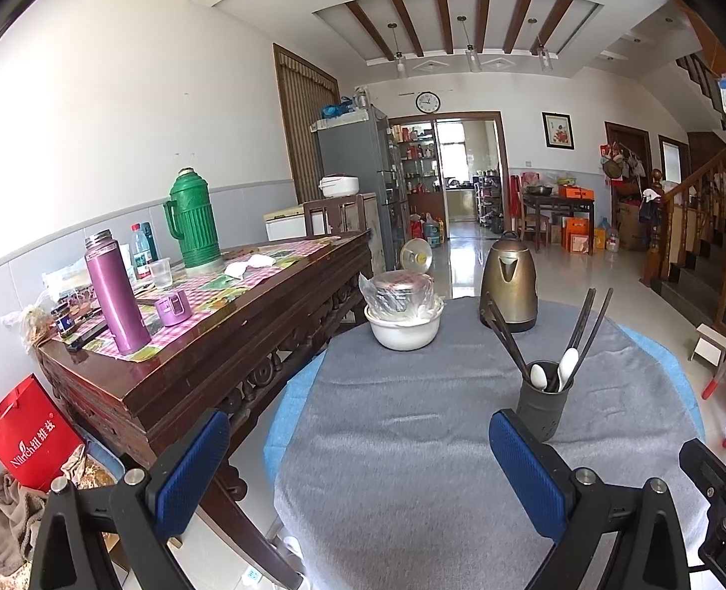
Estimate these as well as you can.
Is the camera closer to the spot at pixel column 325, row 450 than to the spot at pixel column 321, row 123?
Yes

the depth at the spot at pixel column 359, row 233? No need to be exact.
Approx. 1067 mm

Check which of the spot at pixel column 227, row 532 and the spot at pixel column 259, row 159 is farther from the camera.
The spot at pixel column 259, row 159

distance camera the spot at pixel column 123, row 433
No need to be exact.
Approx. 333 mm

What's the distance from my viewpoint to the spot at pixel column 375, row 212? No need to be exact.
Approx. 2729 mm

